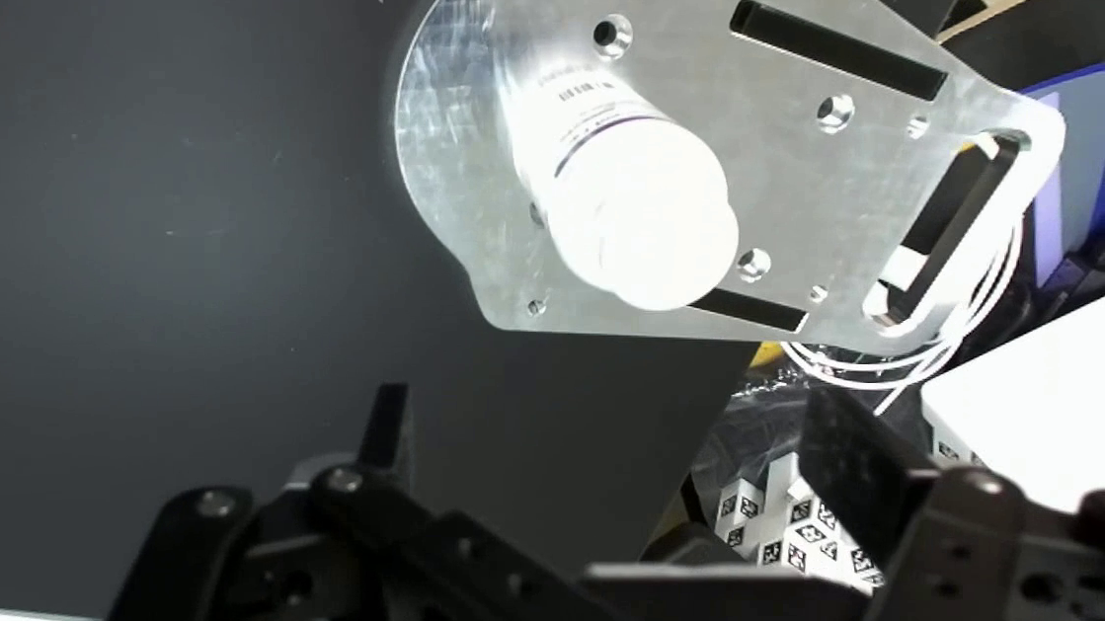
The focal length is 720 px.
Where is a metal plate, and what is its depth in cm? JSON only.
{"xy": [778, 175], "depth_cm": 30.4}
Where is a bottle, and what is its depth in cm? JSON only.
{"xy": [630, 194], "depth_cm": 19.0}
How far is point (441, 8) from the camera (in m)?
0.259
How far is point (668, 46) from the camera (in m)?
0.275
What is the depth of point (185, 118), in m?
0.290
